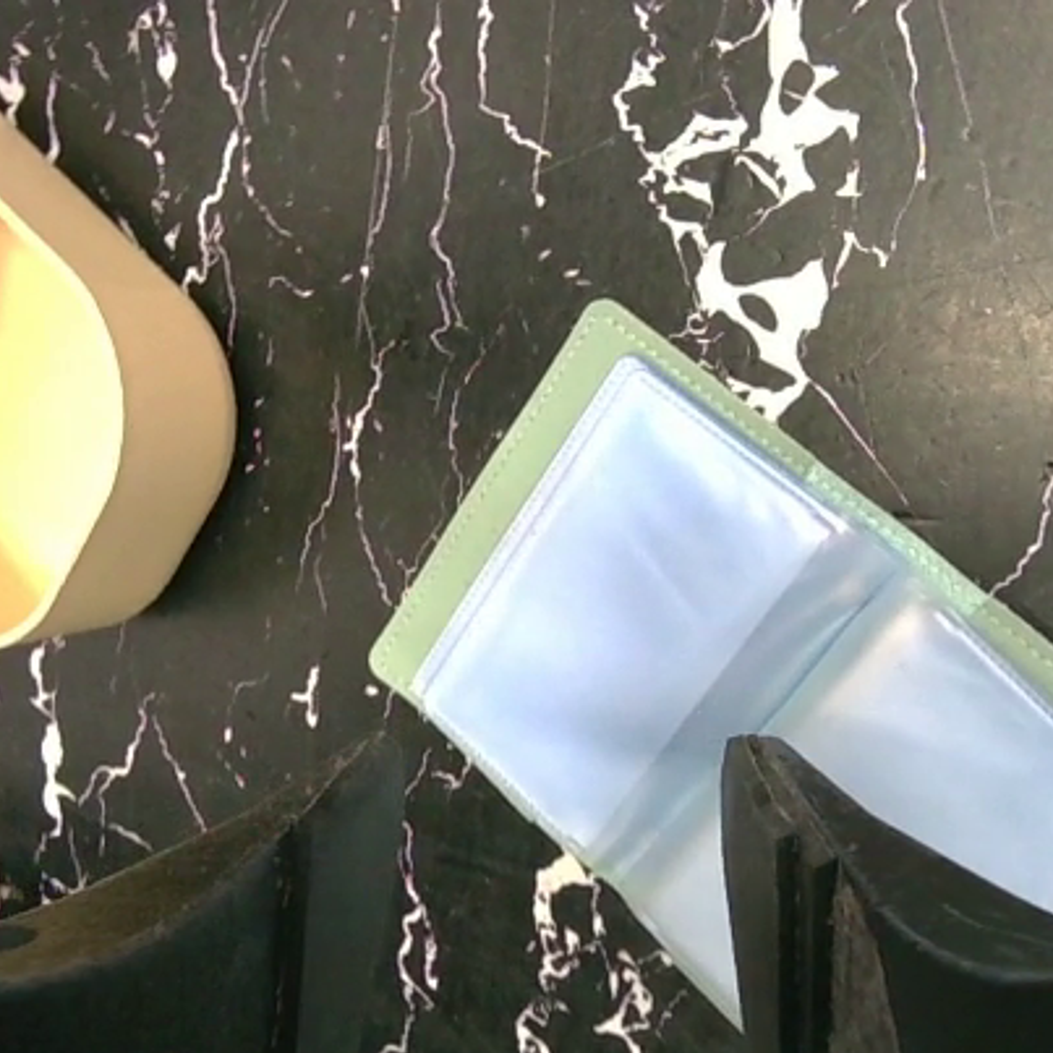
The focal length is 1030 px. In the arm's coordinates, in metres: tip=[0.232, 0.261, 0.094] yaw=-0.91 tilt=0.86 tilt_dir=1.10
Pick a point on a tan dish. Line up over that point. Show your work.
Tan dish: at (30, 497)
Where the gripper would land: (719, 680)
Offset right in the image ≈ -0.203 m
Offset up in the image ≈ 0.037 m
Image right, in the arm's axes = (cos(yaw), sin(yaw)) = (cos(-0.91), sin(-0.91)) = (0.614, -0.790)
Image up, in the arm's axes = (-sin(yaw), cos(yaw)) = (0.790, 0.614)
Move = offset right × image right + offset up × image up = -0.203 × (0.614, -0.790) + 0.037 × (0.790, 0.614) = (-0.095, 0.183) m
Goal = tip + move = (0.232, 0.261) + (-0.095, 0.183) = (0.137, 0.444) m
Length of the move = √((-0.095)² + 0.183²) = 0.206 m
Lined up before moving (within 0.02 m)? 0.206 ≥ 0.02, so no
